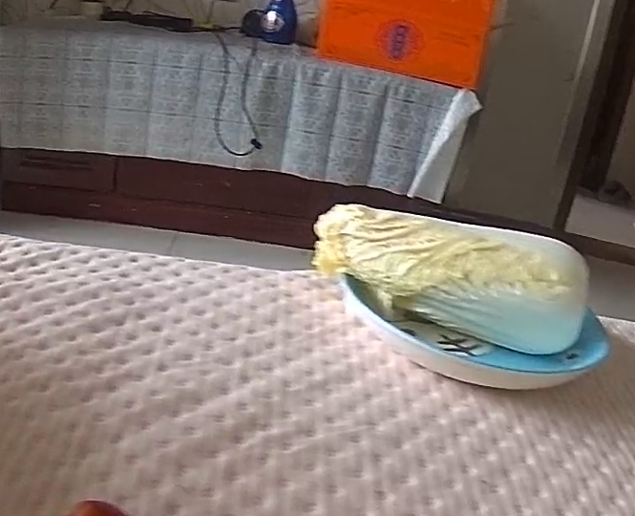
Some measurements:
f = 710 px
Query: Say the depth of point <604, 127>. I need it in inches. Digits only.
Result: 132.1
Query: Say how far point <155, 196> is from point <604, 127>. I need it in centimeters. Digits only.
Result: 247.0
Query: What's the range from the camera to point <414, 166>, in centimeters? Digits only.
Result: 179.3
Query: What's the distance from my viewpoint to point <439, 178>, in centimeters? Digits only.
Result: 178.7
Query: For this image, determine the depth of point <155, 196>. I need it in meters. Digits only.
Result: 1.793
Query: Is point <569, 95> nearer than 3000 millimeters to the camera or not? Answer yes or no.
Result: Yes
